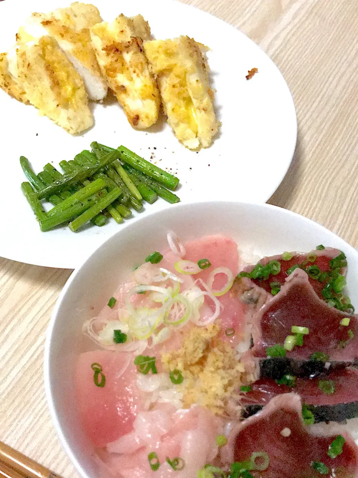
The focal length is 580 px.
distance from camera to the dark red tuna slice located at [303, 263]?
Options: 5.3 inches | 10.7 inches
10.7 inches
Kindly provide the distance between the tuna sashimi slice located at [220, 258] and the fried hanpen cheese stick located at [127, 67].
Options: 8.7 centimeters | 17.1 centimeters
17.1 centimeters
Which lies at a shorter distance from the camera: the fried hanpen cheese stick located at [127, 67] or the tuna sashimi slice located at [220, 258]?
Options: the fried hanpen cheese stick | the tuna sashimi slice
the tuna sashimi slice
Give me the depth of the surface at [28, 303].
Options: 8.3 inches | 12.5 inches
12.5 inches
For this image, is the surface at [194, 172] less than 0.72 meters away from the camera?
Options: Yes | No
Yes
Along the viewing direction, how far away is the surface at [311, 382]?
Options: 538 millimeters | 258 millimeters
258 millimeters
